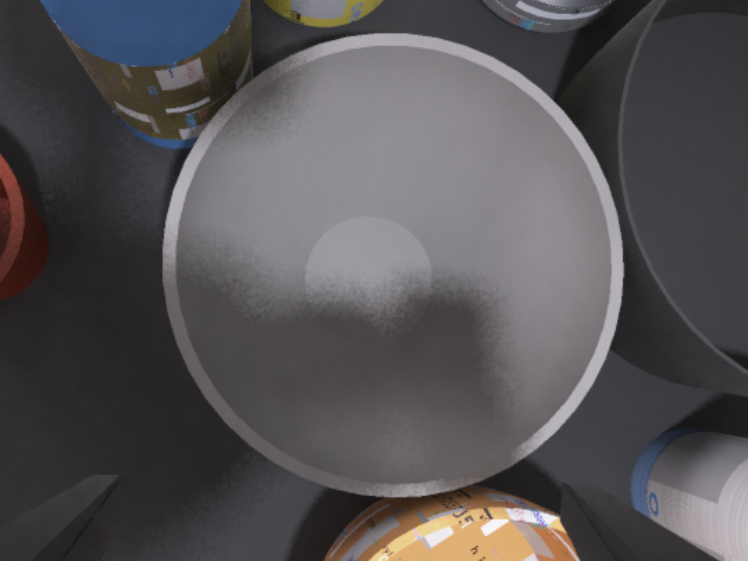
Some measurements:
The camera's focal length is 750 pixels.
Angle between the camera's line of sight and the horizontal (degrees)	81 deg
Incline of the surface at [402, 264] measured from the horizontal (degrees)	0 deg
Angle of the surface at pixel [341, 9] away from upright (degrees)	0 deg
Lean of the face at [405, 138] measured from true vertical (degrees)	37 deg
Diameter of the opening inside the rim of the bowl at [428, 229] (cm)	15 centimetres
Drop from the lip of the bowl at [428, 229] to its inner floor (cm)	8 centimetres
